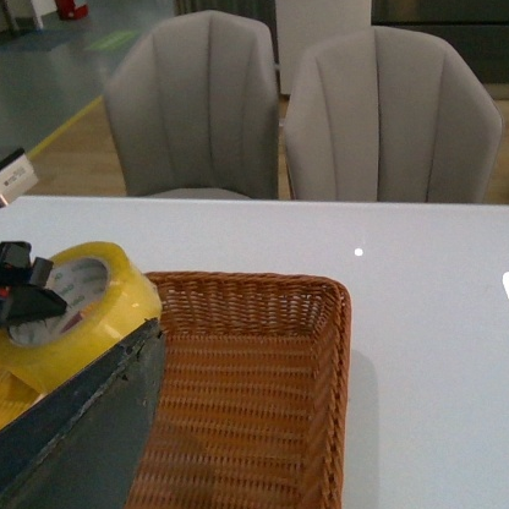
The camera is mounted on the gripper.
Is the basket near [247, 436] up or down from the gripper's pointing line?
Shift down.
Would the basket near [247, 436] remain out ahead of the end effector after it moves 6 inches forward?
Yep
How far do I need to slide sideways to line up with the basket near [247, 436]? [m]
For the basket near [247, 436]: 0.080 meters left.
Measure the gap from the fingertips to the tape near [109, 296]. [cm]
About 30.9 centimeters.
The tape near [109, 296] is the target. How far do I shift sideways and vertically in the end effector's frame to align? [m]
Move 0.168 meters left and 0.153 meters down.
